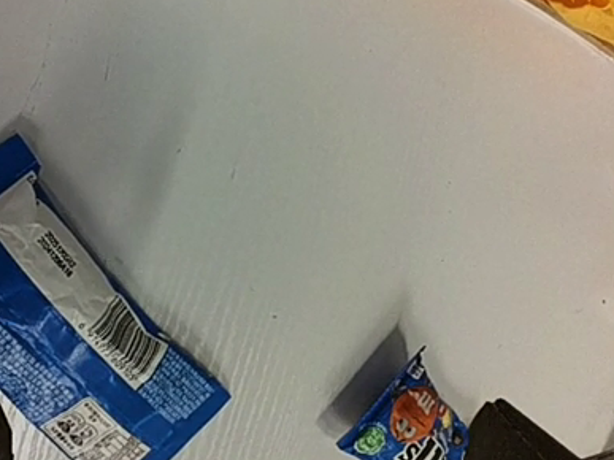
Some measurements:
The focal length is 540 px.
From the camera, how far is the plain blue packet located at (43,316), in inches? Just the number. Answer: 6.2
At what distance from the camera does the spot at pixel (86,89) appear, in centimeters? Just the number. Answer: 17.1
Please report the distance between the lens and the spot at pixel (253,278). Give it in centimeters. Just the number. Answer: 22.3
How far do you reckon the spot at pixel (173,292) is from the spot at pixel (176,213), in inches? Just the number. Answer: 1.2
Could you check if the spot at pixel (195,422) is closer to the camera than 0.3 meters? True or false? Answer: true
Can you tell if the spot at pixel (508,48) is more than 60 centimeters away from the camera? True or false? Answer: false
